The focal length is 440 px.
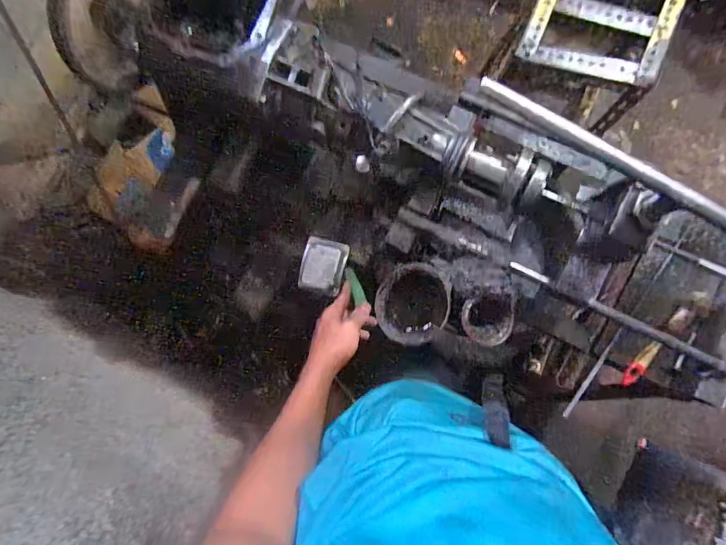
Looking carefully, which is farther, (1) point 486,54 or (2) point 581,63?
(1) point 486,54

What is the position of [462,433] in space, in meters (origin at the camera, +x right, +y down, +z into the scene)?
(0.095, 0.152, 0.413)

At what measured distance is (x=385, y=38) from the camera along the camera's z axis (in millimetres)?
1450

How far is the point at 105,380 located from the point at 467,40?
142.8cm

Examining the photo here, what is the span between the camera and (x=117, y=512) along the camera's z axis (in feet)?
2.39

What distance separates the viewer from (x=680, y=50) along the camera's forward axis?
1.26m

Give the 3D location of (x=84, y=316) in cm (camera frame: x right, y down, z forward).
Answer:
(-75.1, 12.1, 118.5)

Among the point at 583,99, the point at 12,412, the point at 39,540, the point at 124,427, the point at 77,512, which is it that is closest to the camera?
the point at 39,540

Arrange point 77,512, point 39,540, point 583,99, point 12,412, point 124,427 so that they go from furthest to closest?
1. point 583,99
2. point 124,427
3. point 12,412
4. point 77,512
5. point 39,540

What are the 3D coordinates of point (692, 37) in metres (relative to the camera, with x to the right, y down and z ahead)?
(0.903, -0.644, 1.215)

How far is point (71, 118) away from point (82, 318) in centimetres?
71.3

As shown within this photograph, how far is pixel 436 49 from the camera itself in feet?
4.68

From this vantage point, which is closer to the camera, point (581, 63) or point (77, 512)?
point (77, 512)

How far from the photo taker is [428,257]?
2.230ft

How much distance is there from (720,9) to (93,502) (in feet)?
5.92

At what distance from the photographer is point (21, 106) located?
1379 mm

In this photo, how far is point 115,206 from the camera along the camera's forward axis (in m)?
1.36

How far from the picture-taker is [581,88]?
4.150ft

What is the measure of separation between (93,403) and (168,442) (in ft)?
0.62

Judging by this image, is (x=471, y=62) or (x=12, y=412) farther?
(x=471, y=62)

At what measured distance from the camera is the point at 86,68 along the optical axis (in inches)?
29.53

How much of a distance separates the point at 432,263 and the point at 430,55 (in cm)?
101.7

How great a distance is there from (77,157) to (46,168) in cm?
10.6
